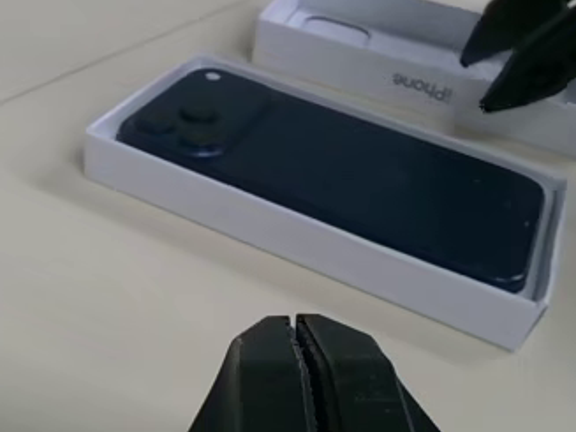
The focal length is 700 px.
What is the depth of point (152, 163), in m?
0.26
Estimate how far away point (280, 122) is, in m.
0.28
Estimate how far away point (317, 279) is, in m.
0.25
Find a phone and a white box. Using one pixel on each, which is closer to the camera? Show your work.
Phone: at (231, 143), depth ≈ 26.3 cm
White box: at (469, 305), depth ≈ 23.3 cm
Comparison: 23.3 < 26.3
Closer to the camera: white box
